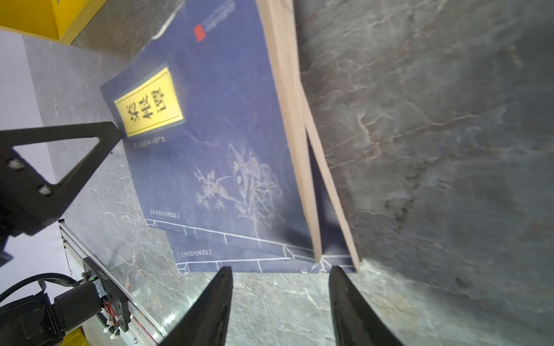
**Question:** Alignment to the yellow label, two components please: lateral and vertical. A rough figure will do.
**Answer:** 95 millimeters left, 59 millimeters up.

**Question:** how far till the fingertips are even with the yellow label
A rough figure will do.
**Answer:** 85 millimeters.

